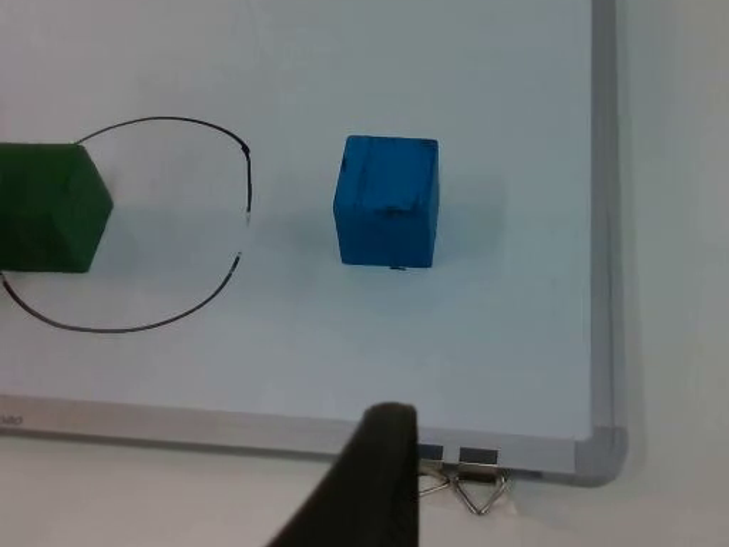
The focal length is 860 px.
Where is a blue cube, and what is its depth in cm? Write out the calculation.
Pixel: (387, 202)
Edges: (382, 265), (389, 137)
Size in the image = √((389 - 382)² + (265 - 137)²) = 128 px
Real size ≈ 6.7 cm
Depth = focal length × real size / size in the image = 860 × 6.7 / 128 = 45.0 cm
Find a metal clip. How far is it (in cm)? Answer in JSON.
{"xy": [477, 482], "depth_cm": 39.0}
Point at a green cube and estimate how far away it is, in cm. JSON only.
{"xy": [50, 208], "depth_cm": 42.8}
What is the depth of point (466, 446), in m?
0.393
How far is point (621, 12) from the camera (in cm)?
60.1
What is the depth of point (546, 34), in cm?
58.1
